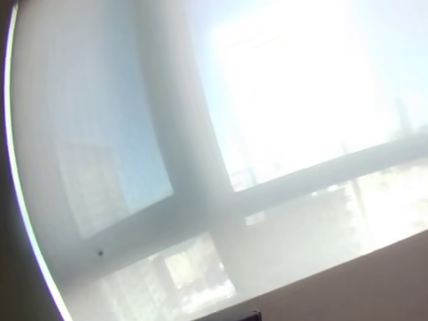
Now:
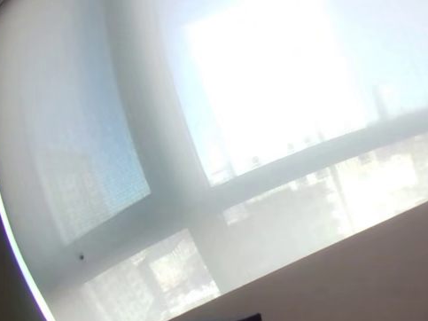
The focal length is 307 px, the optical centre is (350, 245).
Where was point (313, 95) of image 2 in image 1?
[340, 106]
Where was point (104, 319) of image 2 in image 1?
[116, 313]
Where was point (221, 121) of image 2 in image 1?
[247, 126]
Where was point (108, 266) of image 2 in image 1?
[125, 261]
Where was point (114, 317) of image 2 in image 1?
[126, 312]
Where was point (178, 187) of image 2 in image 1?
[201, 189]
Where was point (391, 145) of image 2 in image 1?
[415, 161]
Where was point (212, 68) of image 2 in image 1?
[240, 73]
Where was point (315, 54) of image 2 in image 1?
[344, 65]
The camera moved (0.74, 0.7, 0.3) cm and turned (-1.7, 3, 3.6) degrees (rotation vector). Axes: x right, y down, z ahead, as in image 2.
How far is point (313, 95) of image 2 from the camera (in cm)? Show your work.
In image 1: (340, 106)
Lens distortion: too large to triangulate
Depth by eye ≈ 63.9 cm
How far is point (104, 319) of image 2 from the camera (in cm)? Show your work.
In image 1: (116, 313)
Lens distortion: too large to triangulate
Depth by eye ≈ 58.6 cm
